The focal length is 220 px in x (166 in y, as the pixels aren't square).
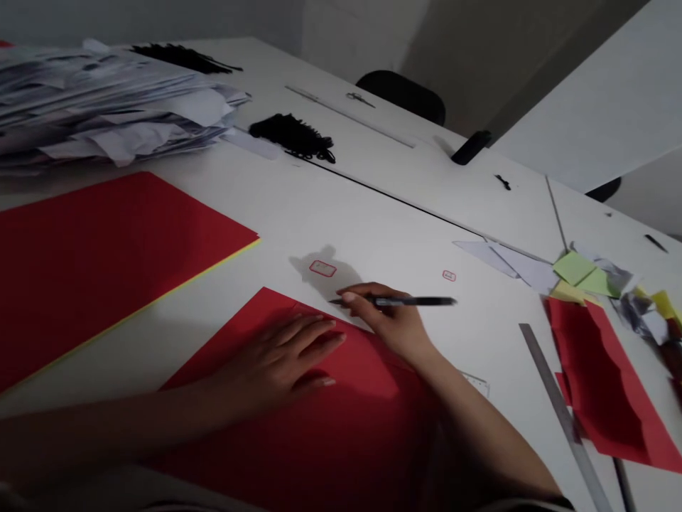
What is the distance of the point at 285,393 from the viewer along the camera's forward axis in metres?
0.22

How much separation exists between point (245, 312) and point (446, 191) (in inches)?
21.70

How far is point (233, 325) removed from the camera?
0.895 ft

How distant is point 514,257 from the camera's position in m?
0.47

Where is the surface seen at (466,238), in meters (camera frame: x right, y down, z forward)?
(0.274, -0.050, 0.465)

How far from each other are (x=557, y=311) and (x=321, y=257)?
49.5 cm

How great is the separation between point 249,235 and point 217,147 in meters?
0.25

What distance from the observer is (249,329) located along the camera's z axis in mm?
267

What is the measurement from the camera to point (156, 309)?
268mm

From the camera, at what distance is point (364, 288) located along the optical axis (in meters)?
0.24

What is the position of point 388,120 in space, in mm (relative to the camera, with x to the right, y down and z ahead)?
(146, -542, 666)

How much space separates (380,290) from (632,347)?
0.70m

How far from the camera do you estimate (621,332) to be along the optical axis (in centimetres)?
45.9

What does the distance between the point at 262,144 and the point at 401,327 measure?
0.50 m

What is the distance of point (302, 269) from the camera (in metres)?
0.34

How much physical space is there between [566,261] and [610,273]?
0.516 ft

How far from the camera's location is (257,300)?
29.8cm

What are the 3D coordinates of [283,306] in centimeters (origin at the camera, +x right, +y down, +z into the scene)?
(-7.3, 8.7, 29.9)
